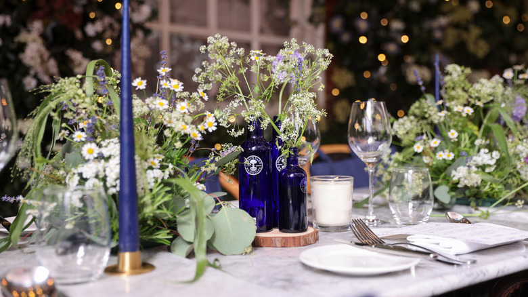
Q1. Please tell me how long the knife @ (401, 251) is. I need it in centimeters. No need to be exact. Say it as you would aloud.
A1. Nineteen centimetres.

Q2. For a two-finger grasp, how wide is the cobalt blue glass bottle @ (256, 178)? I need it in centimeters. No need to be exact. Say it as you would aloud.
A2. Five centimetres.

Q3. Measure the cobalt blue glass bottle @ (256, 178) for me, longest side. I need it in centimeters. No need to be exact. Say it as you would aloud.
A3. Seventeen centimetres.

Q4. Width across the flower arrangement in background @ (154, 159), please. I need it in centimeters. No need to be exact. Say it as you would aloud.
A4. Thirty-seven centimetres.

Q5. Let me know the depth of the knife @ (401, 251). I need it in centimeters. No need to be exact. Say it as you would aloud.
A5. One hundred five centimetres.

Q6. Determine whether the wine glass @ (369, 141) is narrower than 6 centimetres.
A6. Nope.

